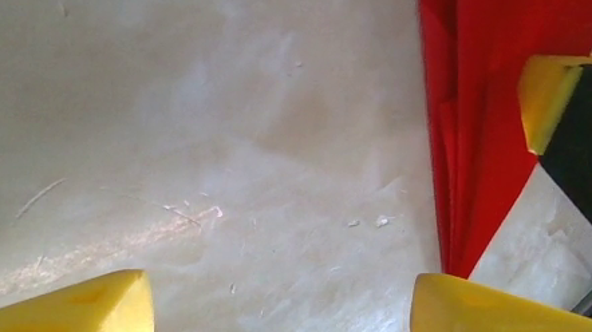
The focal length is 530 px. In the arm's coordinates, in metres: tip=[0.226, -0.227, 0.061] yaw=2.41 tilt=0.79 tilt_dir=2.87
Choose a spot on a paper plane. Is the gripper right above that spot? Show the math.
Paper plane: at (501, 36)
Where the gripper would land: (148, 224)
Error right in the picture ≈ 0.138 m
Error up in the picture ≈ 0.047 m
Picture right, in the arm's axes = (cos(yaw), sin(yaw)) = (cos(2.41), sin(2.41)) = (-0.744, 0.668)
Picture up, in the arm's axes = (-sin(yaw), cos(yaw)) = (-0.668, -0.744)
Move = error right × picture right + error up × picture up = 0.138 × (-0.744, 0.668) + 0.047 × (-0.668, -0.744) = (-0.134, 0.057) m
New position = tip + move = (0.226, -0.227) + (-0.134, 0.057) = (0.092, -0.170) m
Length of the move = √((-0.134)² + 0.057²) = 0.146 m
Lined up (within 0.02 m)? 0.146 ≥ 0.02, so no
